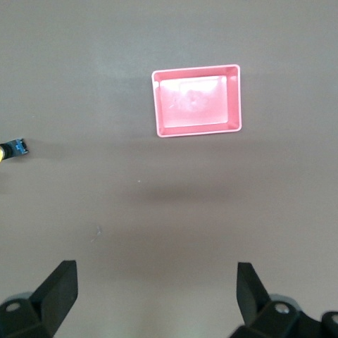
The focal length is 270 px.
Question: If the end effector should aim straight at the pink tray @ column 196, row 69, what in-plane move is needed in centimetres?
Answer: Right 4.4 centimeters, up 19.2 centimeters

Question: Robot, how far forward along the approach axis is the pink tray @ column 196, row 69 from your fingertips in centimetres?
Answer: 31.0 centimeters

